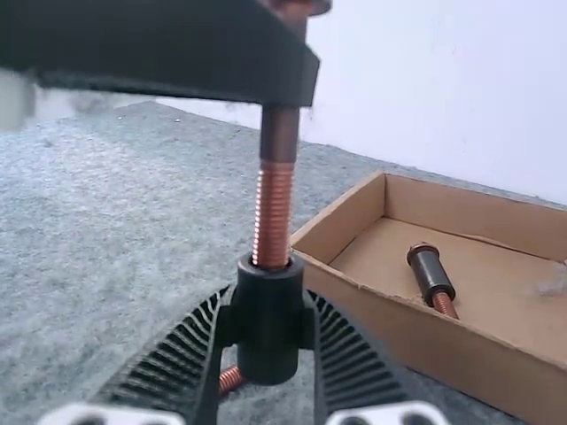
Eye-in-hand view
Question: Camera-to-point (311, 156) range?
Options: 77.5 centimetres | 48.3 centimetres | 30.0 centimetres | 124.6 centimetres
Answer: 48.3 centimetres

Question: Camera-to-point (135, 396) range?
Options: 15.6 centimetres | 7.8 centimetres
Answer: 7.8 centimetres

Question: Camera-to-point (138, 172) range?
Options: 41.7 centimetres | 72.0 centimetres | 24.2 centimetres
Answer: 41.7 centimetres

